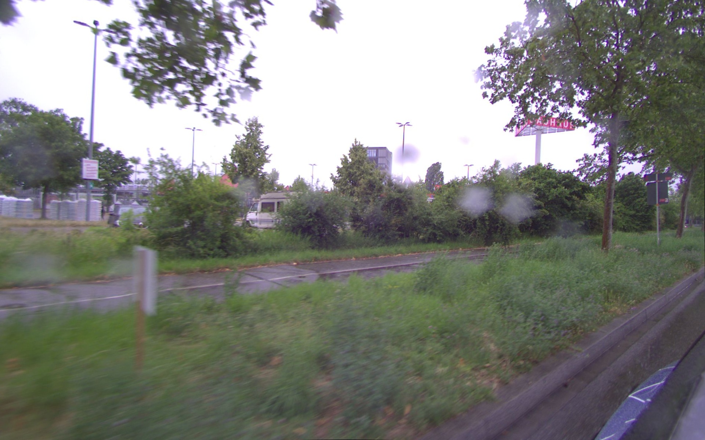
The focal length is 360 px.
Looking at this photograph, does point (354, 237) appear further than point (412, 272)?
Yes

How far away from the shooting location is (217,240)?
982 cm

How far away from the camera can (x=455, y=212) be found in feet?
62.0

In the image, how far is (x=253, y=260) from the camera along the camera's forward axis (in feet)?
33.4

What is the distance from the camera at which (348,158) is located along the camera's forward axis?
24612 mm

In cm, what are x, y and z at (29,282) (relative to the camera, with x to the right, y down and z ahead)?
(-619, 126, 708)

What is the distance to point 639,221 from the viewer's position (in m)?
39.6

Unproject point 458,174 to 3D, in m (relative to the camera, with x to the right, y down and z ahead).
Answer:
(6.01, -2.17, 19.89)

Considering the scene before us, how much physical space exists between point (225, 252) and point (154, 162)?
292cm

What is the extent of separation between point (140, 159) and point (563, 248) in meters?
13.3

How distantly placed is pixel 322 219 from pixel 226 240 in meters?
3.60

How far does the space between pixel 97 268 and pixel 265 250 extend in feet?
14.9

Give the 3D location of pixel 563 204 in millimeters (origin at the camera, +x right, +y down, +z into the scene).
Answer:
(14679, -778, 24815)

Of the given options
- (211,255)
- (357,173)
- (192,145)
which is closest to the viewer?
(211,255)

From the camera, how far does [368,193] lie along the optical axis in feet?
51.1

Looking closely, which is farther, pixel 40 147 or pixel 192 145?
pixel 192 145

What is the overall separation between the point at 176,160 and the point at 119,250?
8.50 feet

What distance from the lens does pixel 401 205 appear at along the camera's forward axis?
15301 millimetres

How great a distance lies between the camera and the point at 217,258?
9691mm

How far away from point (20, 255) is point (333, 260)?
25.1 feet

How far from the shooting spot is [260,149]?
19.6 m

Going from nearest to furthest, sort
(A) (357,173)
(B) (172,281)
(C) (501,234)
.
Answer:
(B) (172,281) → (C) (501,234) → (A) (357,173)

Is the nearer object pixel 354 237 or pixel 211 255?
pixel 211 255
